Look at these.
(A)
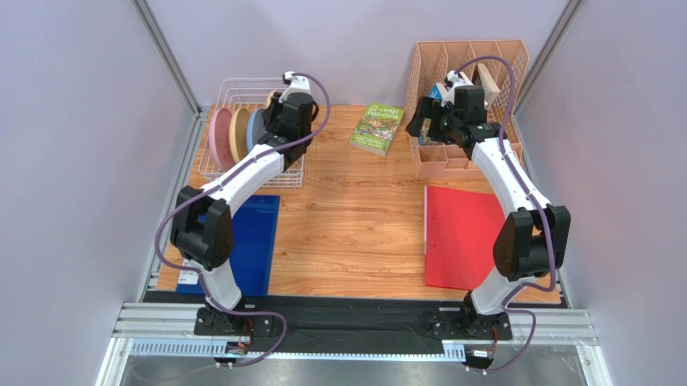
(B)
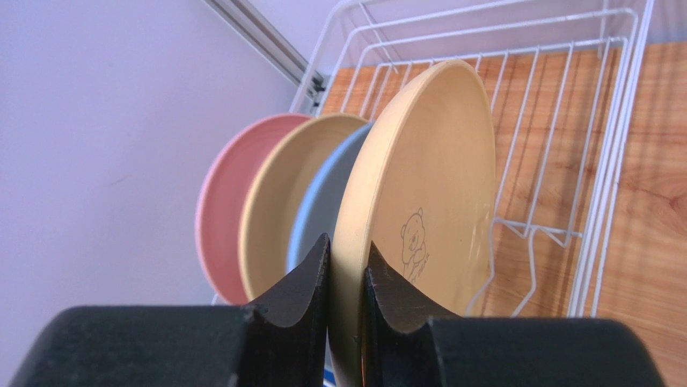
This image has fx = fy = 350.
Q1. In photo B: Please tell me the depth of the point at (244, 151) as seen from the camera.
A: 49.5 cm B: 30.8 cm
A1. B

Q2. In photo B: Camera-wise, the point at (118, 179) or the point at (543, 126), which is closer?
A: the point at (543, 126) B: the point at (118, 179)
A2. A

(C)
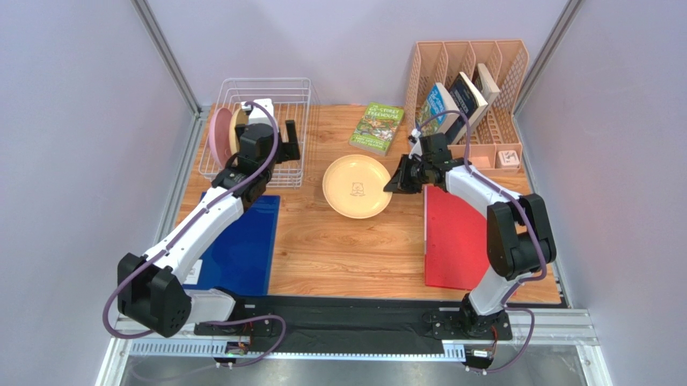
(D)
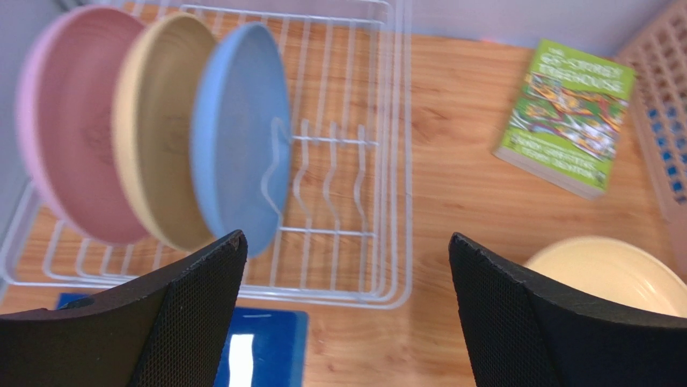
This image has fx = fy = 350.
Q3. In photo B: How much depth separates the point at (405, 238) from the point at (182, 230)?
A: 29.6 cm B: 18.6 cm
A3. A

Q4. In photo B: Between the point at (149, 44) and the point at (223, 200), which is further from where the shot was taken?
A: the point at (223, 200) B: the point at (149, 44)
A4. B

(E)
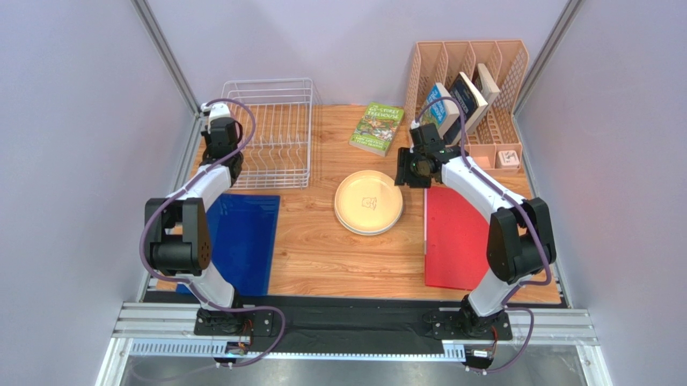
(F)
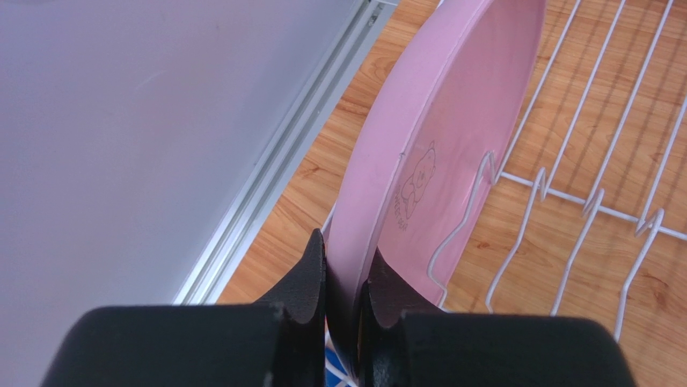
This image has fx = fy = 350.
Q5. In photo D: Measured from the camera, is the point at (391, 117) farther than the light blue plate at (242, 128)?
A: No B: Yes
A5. B

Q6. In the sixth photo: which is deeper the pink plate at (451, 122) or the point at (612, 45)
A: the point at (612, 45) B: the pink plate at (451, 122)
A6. A

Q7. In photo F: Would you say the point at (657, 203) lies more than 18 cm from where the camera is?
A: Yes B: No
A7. A

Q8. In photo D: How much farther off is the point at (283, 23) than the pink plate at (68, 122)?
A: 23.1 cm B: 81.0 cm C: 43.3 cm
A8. A

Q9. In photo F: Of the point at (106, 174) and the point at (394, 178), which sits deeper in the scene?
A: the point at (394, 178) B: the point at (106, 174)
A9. B

